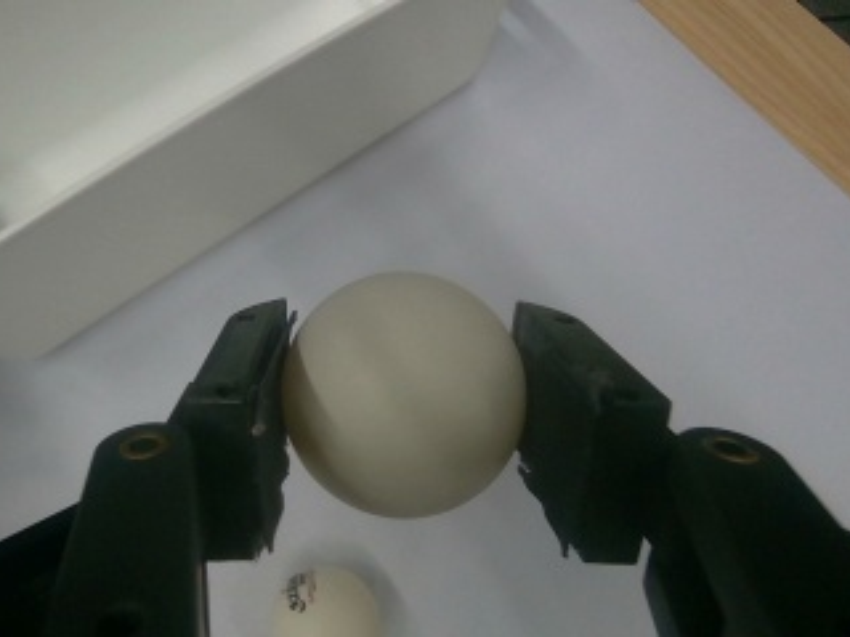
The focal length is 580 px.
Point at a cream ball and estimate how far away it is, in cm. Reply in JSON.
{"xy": [399, 391], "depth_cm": 8.7}
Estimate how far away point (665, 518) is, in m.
0.071
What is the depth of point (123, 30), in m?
0.245
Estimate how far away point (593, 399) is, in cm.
7.4
